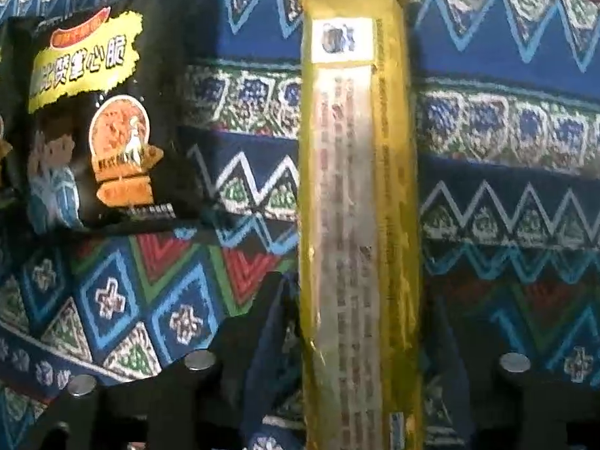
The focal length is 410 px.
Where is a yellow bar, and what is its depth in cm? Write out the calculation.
Pixel: (361, 245)
Endpoints: (300, 295), (421, 292)
Apparent span = √((421 - 300)² + (295 - 292)²) = 121 px
True span ≈ 3.3 cm
Distance = focal length · true span / apparent span = 410 · 3.3 / 121 = 11.2 cm
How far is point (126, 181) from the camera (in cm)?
11.7
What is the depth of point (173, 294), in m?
0.133
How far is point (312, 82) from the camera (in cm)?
11.9
